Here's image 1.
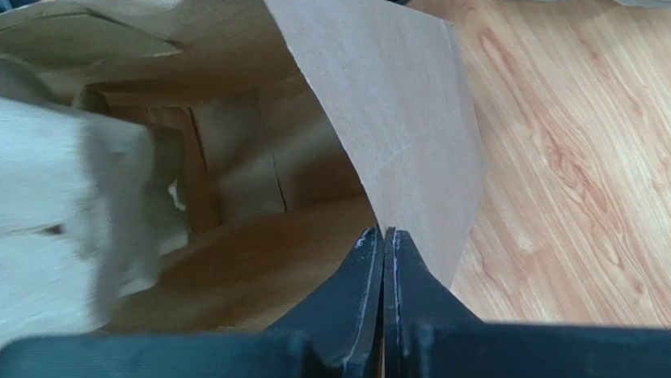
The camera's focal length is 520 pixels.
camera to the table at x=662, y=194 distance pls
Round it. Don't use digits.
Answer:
forty-seven centimetres
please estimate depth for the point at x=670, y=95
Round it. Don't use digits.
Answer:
forty-seven centimetres
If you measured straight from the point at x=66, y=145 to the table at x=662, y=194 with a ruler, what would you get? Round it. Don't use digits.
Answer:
fifty-one centimetres
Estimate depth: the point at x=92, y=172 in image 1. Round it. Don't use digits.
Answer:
sixteen centimetres
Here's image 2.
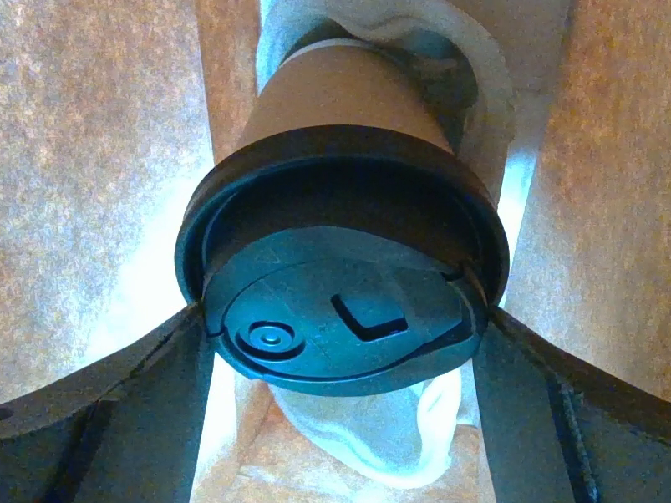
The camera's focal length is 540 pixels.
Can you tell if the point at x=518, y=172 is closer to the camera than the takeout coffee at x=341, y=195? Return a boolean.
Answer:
false
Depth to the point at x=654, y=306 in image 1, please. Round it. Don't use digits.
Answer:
forty-seven centimetres
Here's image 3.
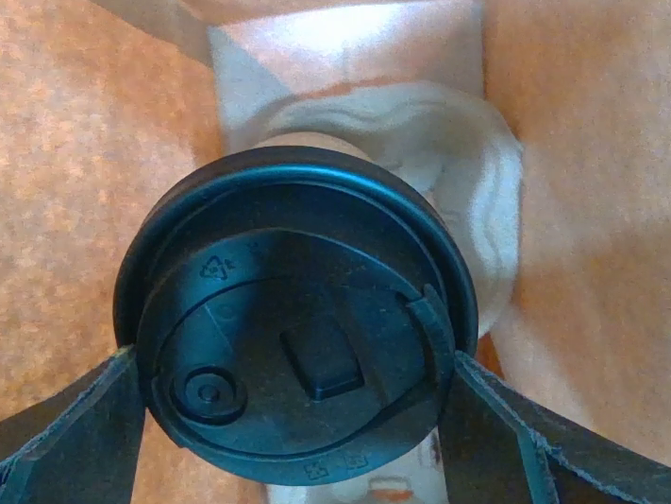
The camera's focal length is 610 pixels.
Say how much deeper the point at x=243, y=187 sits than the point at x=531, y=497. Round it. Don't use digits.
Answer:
four centimetres
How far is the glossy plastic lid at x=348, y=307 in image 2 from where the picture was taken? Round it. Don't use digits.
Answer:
thirteen centimetres
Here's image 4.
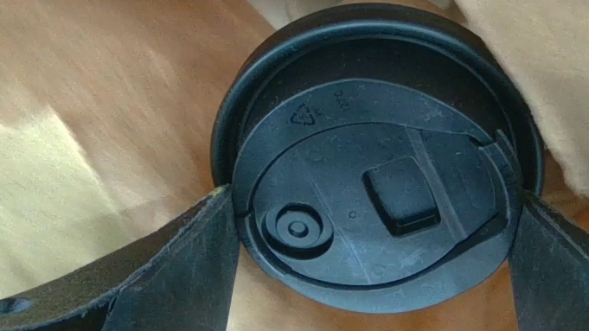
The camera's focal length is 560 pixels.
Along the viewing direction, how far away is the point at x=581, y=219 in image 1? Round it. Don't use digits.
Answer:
forty-eight centimetres
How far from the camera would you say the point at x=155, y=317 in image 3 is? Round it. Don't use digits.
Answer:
thirteen centimetres
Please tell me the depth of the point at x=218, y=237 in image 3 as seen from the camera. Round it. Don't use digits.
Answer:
twelve centimetres
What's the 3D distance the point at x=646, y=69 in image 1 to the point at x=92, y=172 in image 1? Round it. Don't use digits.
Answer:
fifty centimetres
